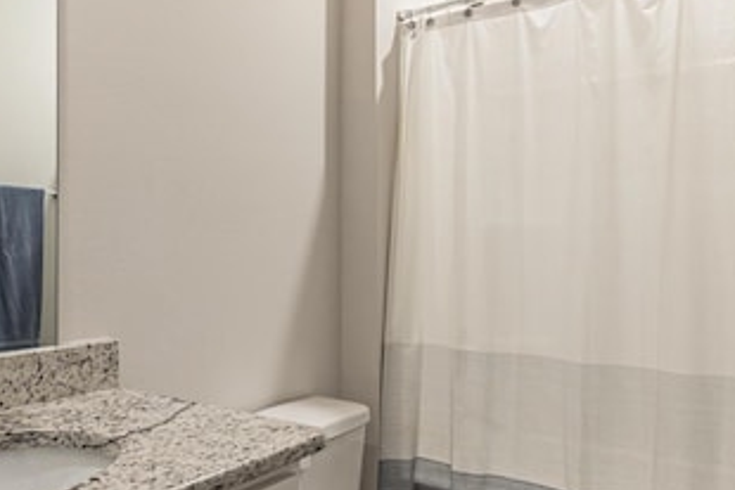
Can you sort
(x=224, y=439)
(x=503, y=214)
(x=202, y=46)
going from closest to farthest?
(x=224, y=439) → (x=202, y=46) → (x=503, y=214)

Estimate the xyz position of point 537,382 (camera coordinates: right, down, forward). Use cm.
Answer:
(43, 36, 187)

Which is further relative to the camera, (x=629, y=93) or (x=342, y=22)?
(x=342, y=22)

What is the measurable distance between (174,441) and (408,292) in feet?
3.62

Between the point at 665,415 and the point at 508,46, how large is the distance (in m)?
1.02

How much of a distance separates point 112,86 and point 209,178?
1.09ft

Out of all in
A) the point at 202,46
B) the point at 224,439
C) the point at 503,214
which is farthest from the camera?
the point at 503,214

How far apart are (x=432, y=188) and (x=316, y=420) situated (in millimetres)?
736

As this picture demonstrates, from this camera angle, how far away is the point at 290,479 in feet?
3.53

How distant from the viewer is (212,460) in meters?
0.95

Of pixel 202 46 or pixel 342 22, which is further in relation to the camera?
pixel 342 22

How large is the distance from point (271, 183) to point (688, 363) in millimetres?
1094

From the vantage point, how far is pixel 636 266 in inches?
69.4

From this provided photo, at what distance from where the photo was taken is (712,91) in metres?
1.69

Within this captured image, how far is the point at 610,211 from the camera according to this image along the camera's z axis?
70.8 inches

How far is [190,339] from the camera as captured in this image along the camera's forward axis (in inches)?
62.3

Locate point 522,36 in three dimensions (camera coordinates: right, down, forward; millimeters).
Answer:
(407, -559, 1925)

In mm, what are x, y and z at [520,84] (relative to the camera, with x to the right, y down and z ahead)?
(402, -433, 1929)

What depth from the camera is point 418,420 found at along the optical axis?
202 cm

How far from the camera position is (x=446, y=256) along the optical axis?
6.60 feet

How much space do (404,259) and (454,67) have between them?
0.57 metres

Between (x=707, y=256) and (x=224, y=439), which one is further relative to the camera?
(x=707, y=256)

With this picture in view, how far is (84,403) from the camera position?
1233 millimetres
